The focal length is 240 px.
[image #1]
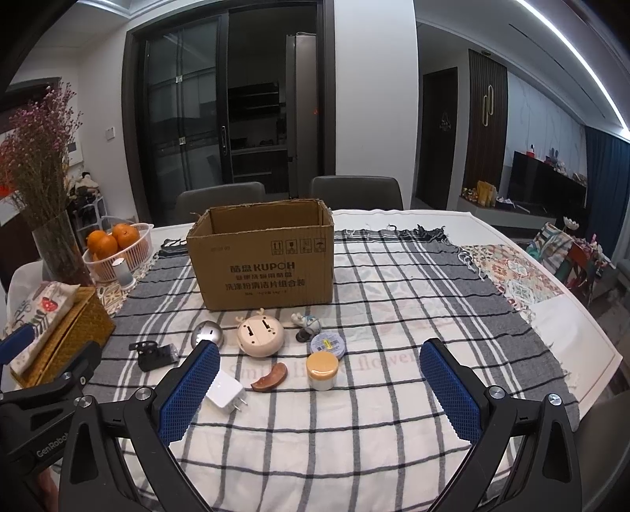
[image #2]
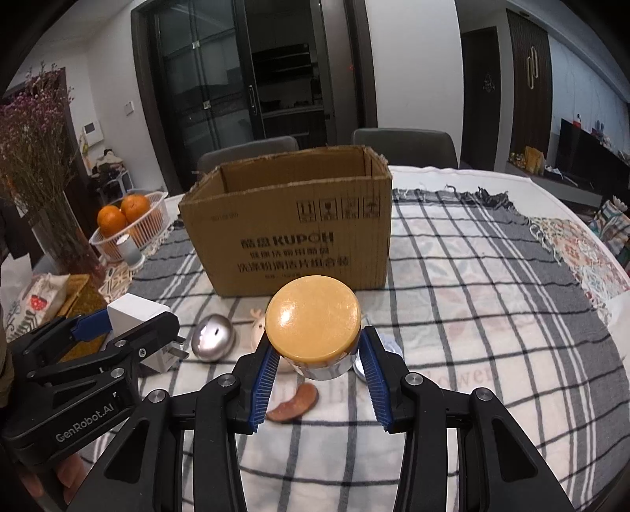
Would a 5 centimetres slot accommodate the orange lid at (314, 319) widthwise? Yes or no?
Yes
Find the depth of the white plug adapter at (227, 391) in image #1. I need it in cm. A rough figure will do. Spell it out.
Twenty-six centimetres
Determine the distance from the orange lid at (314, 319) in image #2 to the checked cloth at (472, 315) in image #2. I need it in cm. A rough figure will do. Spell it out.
Twenty-six centimetres
